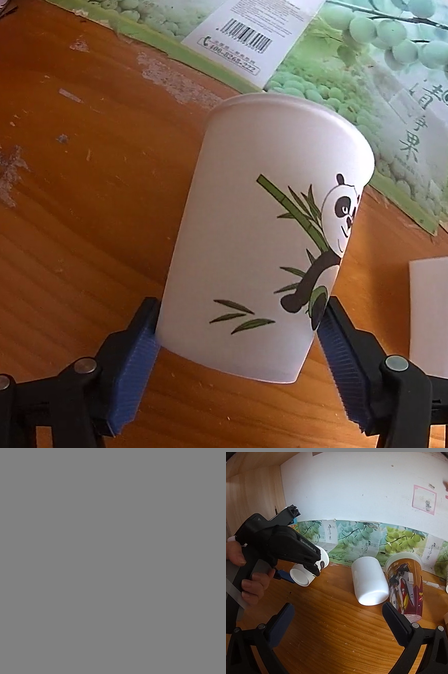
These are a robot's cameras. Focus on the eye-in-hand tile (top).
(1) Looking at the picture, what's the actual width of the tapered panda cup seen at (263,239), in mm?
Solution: 53
